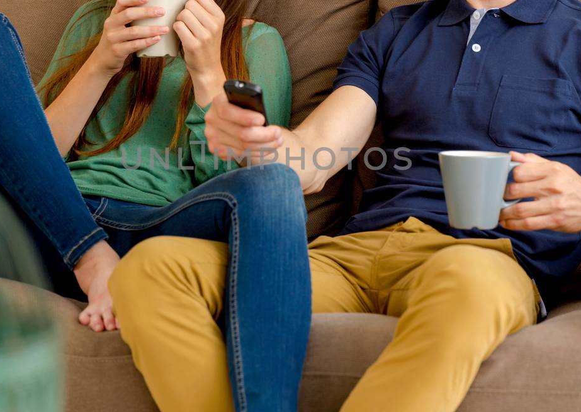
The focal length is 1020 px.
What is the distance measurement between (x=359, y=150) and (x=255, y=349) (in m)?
0.64

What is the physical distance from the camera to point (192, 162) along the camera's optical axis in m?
1.73

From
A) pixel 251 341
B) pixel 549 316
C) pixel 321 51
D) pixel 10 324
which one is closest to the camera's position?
pixel 10 324

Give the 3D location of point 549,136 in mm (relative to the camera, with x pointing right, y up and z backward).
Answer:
(402, 109, -1592)

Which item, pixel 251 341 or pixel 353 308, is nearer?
pixel 251 341

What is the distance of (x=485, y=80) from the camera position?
1643 mm

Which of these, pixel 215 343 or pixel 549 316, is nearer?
pixel 215 343

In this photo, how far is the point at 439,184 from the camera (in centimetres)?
162

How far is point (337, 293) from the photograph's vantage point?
1.50 metres

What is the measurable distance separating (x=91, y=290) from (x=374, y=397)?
449 mm

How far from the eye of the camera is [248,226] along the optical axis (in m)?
1.31

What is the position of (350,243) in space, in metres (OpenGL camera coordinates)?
(0.09, -0.06, -1.59)

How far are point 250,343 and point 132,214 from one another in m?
0.43

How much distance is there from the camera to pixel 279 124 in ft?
5.80

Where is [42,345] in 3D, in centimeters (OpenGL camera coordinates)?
(-14, -8, -57)

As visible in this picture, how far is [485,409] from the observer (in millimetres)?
1269

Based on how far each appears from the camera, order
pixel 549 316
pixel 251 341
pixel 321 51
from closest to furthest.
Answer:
pixel 251 341
pixel 549 316
pixel 321 51

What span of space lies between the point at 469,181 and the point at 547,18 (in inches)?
23.2

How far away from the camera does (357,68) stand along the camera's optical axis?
1.77 m

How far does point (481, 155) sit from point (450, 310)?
0.19 meters

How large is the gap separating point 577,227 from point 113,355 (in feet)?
2.14

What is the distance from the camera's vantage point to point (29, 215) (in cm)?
145
